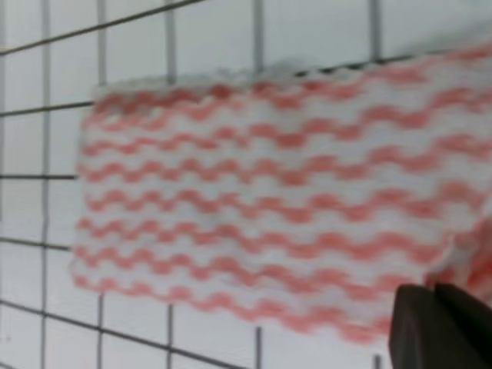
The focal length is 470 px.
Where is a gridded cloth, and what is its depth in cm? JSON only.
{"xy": [277, 195], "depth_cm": 18.4}
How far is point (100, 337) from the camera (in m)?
0.240
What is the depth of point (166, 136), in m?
0.211
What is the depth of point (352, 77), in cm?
17.0
